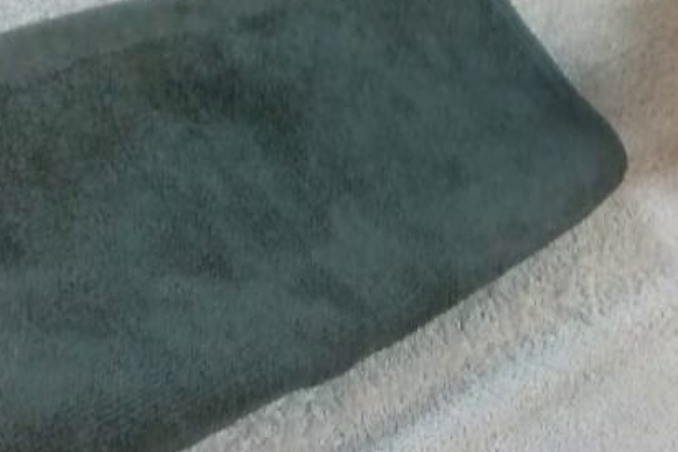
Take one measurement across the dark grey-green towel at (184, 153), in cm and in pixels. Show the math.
Real size ≈ 14.0 cm
Opposite edges: (113, 7), (298, 386)
Size in pixels = sqrt((298 - 113)^2 + (386 - 7)^2) = 422 px
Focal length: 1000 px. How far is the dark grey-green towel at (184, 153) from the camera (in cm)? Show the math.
Depth = focal length * real size / size in pixels = 1000 * 14.0 / 422 = 33.2 cm
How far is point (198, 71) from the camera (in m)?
0.346
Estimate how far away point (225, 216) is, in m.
0.339
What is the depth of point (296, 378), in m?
0.333
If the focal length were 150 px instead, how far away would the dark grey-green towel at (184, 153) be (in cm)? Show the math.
Depth = focal length * real size / size in pixels = 150 * 14.0 / 422 = 5.0 cm
